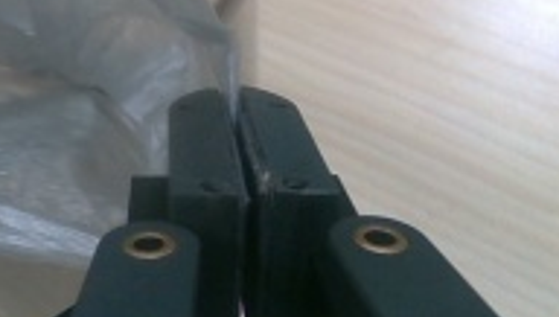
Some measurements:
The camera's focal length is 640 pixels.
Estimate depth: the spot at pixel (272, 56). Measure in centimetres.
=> Close to 34.6 centimetres.
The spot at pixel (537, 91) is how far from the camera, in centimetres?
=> 32.8 centimetres, roughly.
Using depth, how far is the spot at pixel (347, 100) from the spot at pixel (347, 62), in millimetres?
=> That's roughly 25 millimetres.
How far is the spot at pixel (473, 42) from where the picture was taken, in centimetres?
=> Roughly 34.8 centimetres from the viewpoint.
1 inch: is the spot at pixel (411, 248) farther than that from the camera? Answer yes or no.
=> Yes
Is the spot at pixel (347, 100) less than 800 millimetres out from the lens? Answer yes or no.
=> Yes
